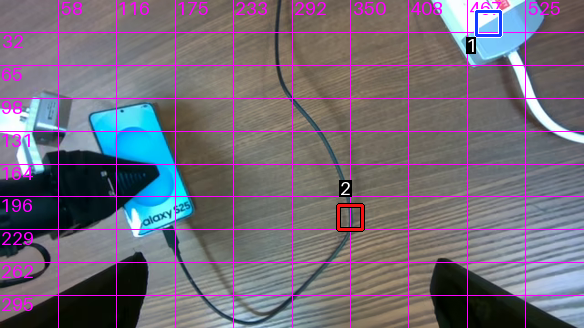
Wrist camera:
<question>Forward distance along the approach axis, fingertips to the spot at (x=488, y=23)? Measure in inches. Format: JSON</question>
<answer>{"value_in": 8.9}</answer>
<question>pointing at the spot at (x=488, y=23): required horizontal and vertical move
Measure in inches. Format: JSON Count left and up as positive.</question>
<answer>{"left_in": -7.1, "up_in": 3.0}</answer>
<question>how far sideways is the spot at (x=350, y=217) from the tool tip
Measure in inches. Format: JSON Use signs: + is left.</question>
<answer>{"left_in": -2.6}</answer>
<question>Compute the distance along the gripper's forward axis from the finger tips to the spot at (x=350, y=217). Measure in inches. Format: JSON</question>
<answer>{"value_in": 7.8}</answer>
